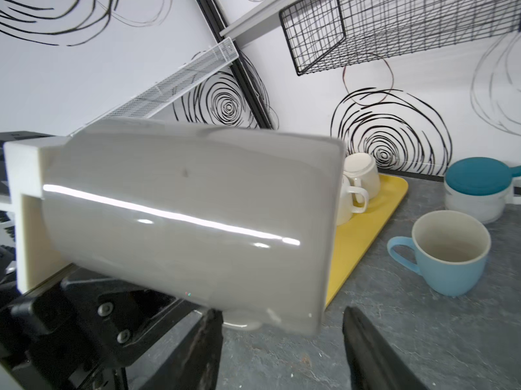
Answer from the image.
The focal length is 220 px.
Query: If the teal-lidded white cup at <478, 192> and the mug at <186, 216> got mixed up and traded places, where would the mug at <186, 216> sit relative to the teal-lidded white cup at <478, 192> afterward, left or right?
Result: right
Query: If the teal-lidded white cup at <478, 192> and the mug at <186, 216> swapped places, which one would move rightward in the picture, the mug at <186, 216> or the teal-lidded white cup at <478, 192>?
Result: the mug
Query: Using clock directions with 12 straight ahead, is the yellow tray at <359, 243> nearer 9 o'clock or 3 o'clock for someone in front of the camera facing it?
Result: 9 o'clock
